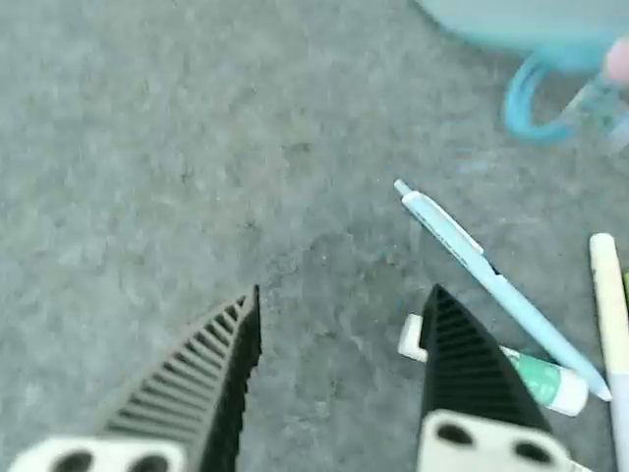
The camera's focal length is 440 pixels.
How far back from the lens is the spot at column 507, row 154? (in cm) 26.1
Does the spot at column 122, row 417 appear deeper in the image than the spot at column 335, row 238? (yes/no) No
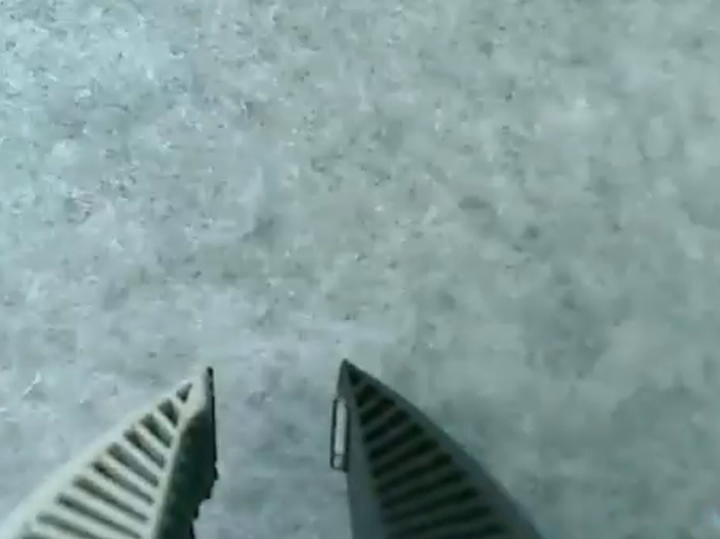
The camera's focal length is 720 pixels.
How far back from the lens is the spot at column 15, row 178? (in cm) 15.0
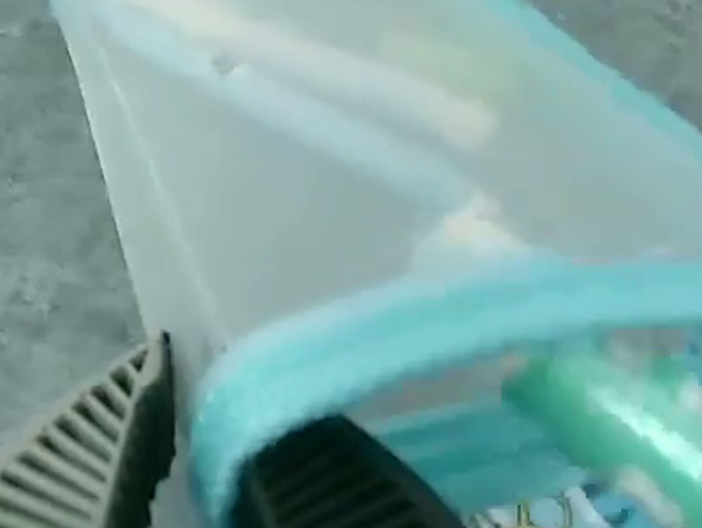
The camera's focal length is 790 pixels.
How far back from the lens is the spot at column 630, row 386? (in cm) 11.9
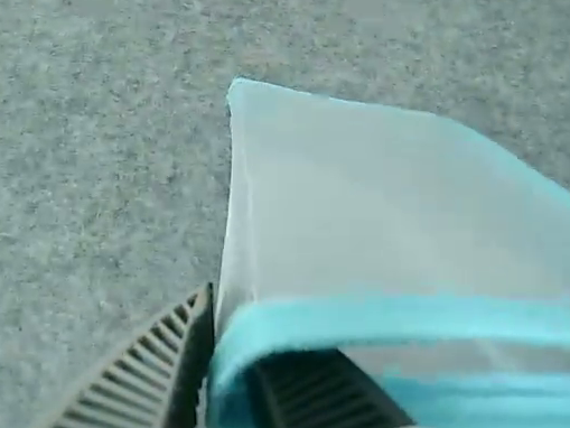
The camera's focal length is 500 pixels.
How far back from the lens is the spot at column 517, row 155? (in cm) 29.8
